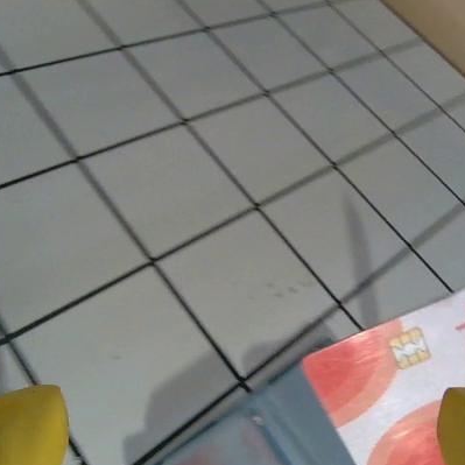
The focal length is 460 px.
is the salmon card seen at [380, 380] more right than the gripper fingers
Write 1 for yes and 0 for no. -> 1
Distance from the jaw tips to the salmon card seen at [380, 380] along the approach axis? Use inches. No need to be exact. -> roughly 1 in
